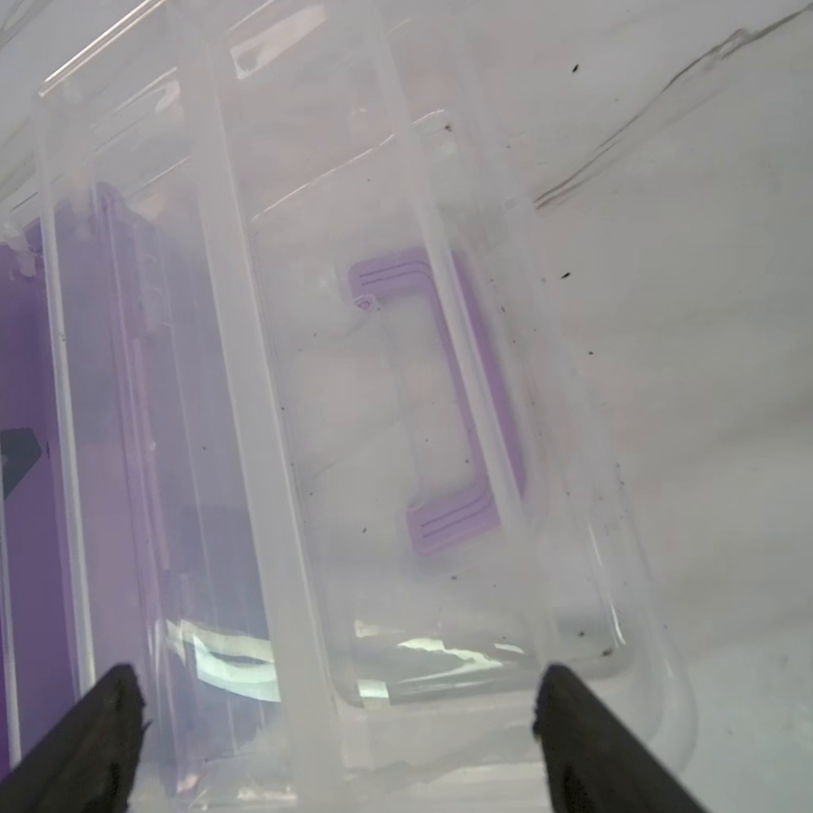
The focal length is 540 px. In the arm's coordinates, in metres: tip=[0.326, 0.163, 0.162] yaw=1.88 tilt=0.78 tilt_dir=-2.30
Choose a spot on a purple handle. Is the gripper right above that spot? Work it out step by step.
Purple handle: at (453, 516)
Spot straight below the gripper: (490, 583)
Error right in the picture ≈ -0.014 m
Error up in the picture ≈ 0.026 m
Picture right, in the arm's axes = (cos(yaw), sin(yaw)) = (cos(1.88), sin(1.88)) = (-0.304, 0.953)
Picture up, in the arm's axes = (-sin(yaw), cos(yaw)) = (-0.953, -0.304)
Move = error right · picture right + error up · picture up = -0.014 · (-0.304, 0.953) + 0.026 · (-0.953, -0.304) = (-0.021, -0.021) m
Target = tip + move = (0.326, 0.163) + (-0.021, -0.021) = (0.305, 0.142) m
Distance to move = √((-0.021)² + (-0.021)²) = 0.030 m
Lined up (within 0.02 m)? 0.030 ≥ 0.02, so no
